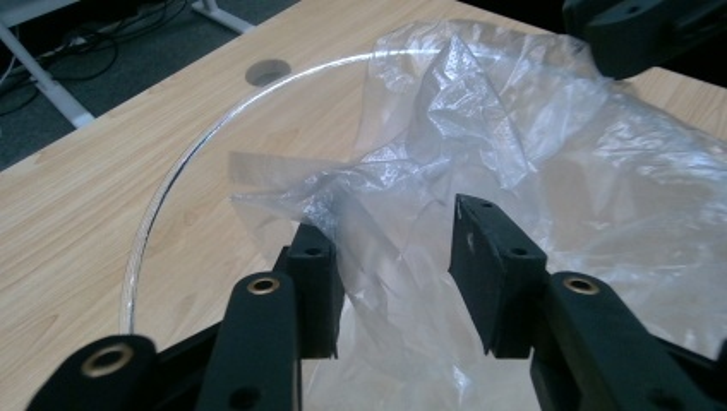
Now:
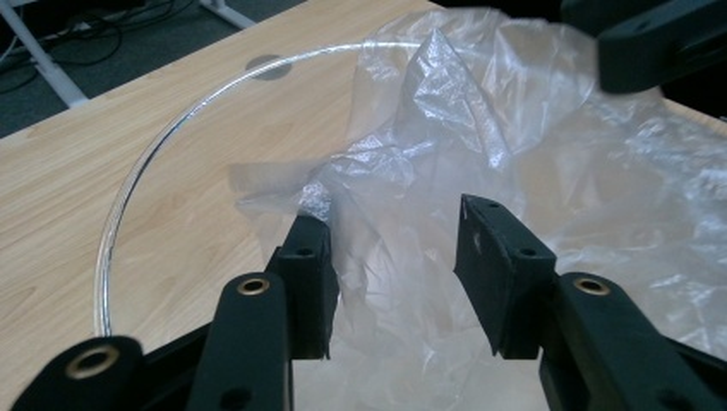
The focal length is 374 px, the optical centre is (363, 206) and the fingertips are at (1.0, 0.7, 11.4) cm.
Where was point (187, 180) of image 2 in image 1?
[197, 196]
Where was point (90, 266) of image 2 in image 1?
[108, 290]
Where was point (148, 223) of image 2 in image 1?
[163, 241]
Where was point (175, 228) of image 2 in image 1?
[190, 245]
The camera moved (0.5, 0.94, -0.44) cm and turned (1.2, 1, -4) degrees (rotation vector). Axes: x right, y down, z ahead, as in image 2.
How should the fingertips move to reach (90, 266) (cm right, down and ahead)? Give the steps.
Same point in image 1: (108, 290)
Lens distortion: small
Without the rotation = (108, 290) rotated by (-1.2, -1, 4) degrees = (92, 281)
Parallax in y = 281 - 266 = 15 px
Pixels from centre = 281 - 206 = 75 px
Depth = (focal length * move down - pixels from centre * move ahead) / parallax = (374 * 0.94 - 75 * (-0.44)) / 15 = (351.56 - (-33)) / 15 = 384.56 / 15 = 25.6 cm
Right of the camera: about -19.0 cm
Down from the camera: about 4.2 cm
Offset = (right, down, depth) - fingertips = (-19.0, 4.2, 25.6) - (1.0, 0.7, 11.4) = (-20.0, 3.5, 14.2) cm
Between the fingers? no
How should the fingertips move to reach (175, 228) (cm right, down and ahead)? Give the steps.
Same point in image 1: (190, 245)
Lens distortion: small
Without the rotation = (190, 245) rotated by (-1.2, -1, 4) degrees = (179, 241)
Parallax in y = 241 - 228 = 13 px
Pixels from centre = 241 - 206 = 35 px
Depth = (focal length * move down - pixels from centre * move ahead) / parallax = (374 * 0.94 - 35 * (-0.44)) / 13 = (351.56 - (-15.4)) / 13 = 366.96 / 13 = 28.2 cm
Right of the camera = (x - centre x) * depth / focal length = (175 - 363) * 28.2 / 374 = -14.2 cm
Down from the camera = (y - centre y) * depth / focal length = (228 - 206) * 28.2 / 374 = 1.7 cm
Offset = (right, down, depth) - fingertips = (-14.2, 1.7, 28.2) - (1.0, 0.7, 11.4) = (-15.2, 1.0, 16.8) cm
Between the fingers? no
